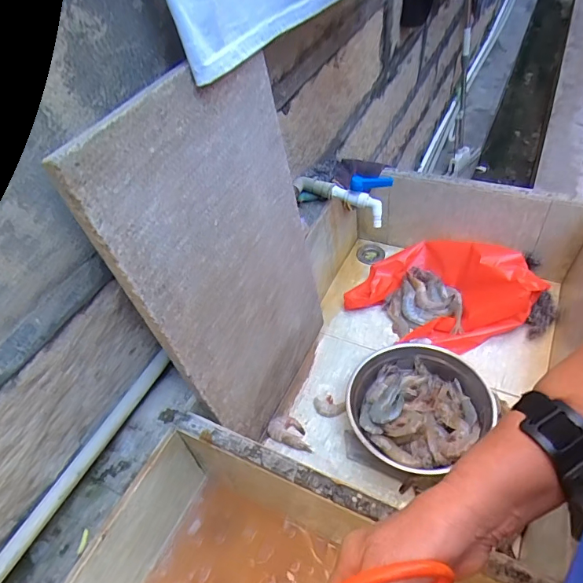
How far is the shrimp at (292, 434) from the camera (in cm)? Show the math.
Endpoints: (266, 431), (312, 451)
Real span ≈ 8.5 cm
Span in pixels = √((312 − 266)² + (451 − 431)²) = 50 px
Focal length ≈ 440 px
Depth = focal length × real span / span in pixels = 440 × 8.5 / 50 = 74.8 cm
